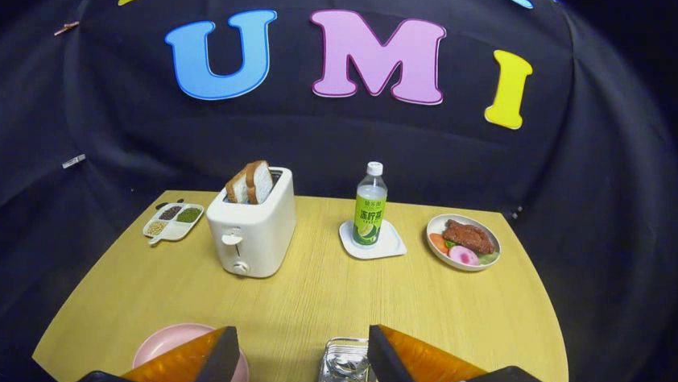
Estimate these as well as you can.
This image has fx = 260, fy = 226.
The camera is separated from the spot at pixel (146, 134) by 73.2 cm.
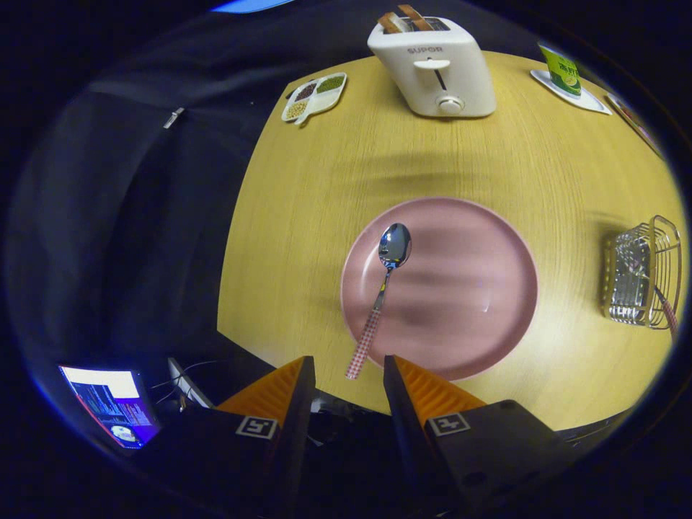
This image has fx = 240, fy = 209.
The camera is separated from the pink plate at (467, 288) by 22.1 cm.
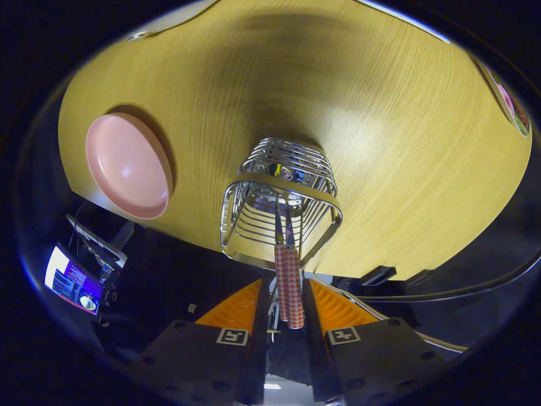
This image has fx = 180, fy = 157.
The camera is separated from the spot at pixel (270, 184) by 9.8 cm.
